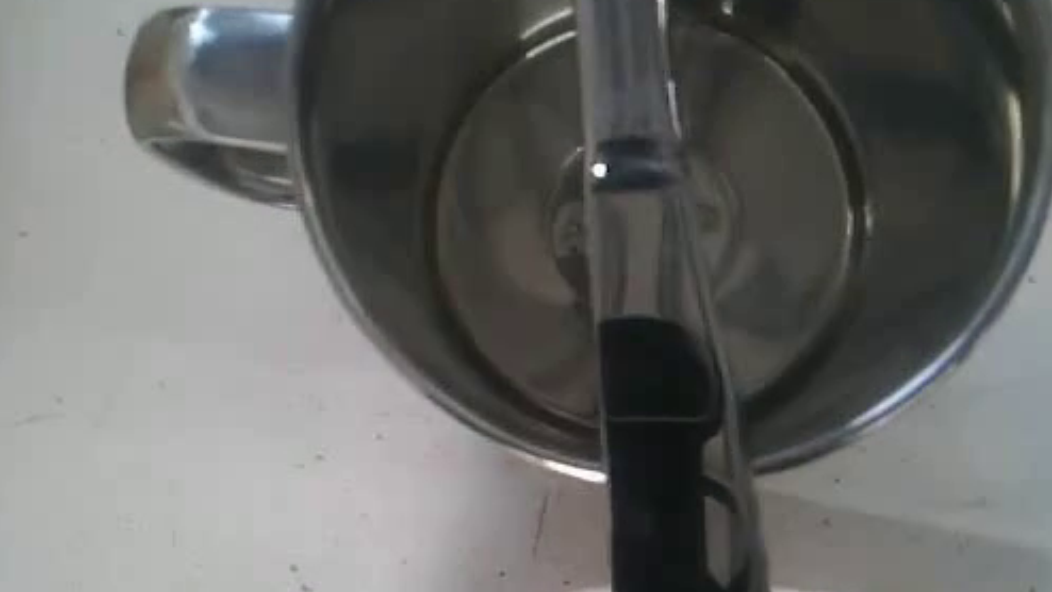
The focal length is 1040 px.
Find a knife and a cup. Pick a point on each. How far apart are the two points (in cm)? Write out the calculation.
Knife: pixel (680, 576), depth ≈ 10.2 cm
Cup: pixel (484, 211), depth ≈ 18.9 cm
Difference across the image ≈ 5.6 cm
Depth difference = 18.9 - 10.2 = 8.7 cm
Total distance = sqrt(difference across the image^2 + depth difference^2) = sqrt(5.6^2 + 8.7^2) = 10.3 cm
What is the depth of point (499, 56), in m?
0.186
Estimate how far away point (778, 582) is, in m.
0.187
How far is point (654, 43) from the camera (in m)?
0.108
